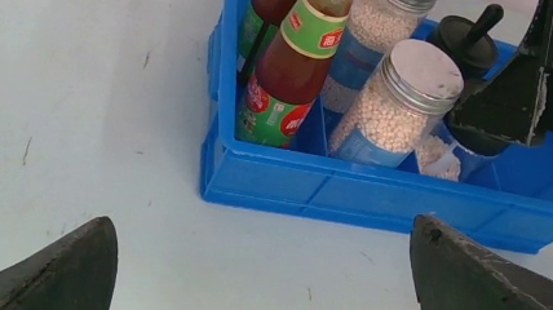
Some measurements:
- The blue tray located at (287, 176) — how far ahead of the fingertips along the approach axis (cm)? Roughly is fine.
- 17cm
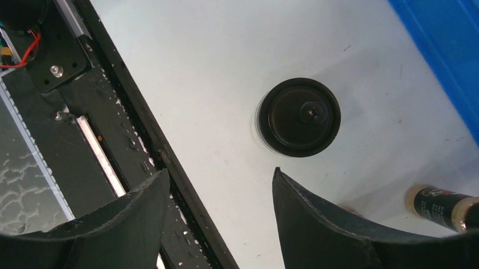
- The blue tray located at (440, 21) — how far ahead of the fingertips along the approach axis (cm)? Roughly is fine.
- 17cm
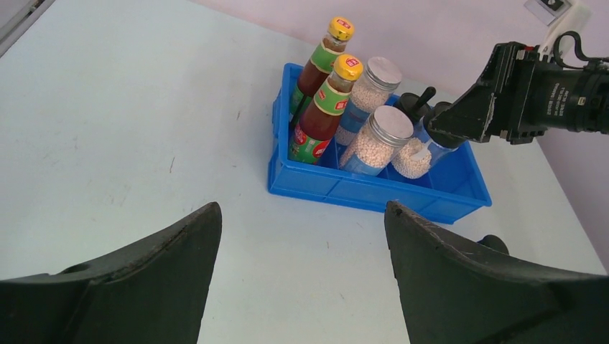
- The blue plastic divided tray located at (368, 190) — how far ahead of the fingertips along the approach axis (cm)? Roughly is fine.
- 18cm
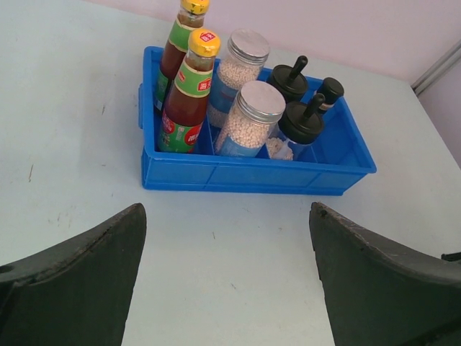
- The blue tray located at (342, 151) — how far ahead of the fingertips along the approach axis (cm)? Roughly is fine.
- 29cm
